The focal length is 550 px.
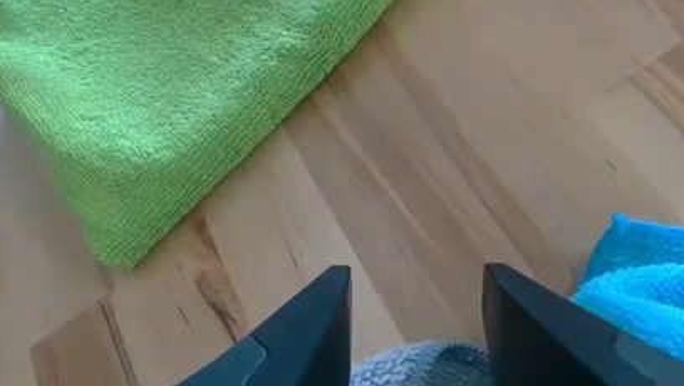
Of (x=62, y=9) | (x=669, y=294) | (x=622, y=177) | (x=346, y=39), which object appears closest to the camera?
(x=669, y=294)

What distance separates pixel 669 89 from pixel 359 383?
0.419 ft

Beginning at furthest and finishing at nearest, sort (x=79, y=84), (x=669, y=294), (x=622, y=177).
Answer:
1. (x=79, y=84)
2. (x=622, y=177)
3. (x=669, y=294)

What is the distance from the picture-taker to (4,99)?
0.729 ft

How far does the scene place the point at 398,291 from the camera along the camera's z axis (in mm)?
172

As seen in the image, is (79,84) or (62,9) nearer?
(79,84)

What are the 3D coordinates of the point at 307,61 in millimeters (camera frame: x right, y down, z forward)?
(-13, -50, 207)

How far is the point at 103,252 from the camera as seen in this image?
0.680 ft

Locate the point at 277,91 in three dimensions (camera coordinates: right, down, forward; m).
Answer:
(-0.024, -0.038, 0.204)

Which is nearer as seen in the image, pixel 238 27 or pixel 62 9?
pixel 238 27

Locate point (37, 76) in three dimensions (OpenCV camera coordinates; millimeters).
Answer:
(-124, -48, 228)

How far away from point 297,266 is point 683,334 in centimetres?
11.8

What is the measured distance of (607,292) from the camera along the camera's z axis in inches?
4.82

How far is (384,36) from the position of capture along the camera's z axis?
20.7 cm

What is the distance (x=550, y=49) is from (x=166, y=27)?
6.11 inches

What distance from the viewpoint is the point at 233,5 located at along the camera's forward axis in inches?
8.85

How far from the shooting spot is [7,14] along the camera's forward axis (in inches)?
9.74

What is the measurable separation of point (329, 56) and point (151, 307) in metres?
0.11

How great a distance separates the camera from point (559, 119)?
0.17m

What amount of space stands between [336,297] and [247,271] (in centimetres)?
11.3

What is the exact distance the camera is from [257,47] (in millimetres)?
210

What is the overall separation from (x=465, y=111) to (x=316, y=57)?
60 millimetres

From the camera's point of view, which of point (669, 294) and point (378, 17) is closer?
point (669, 294)
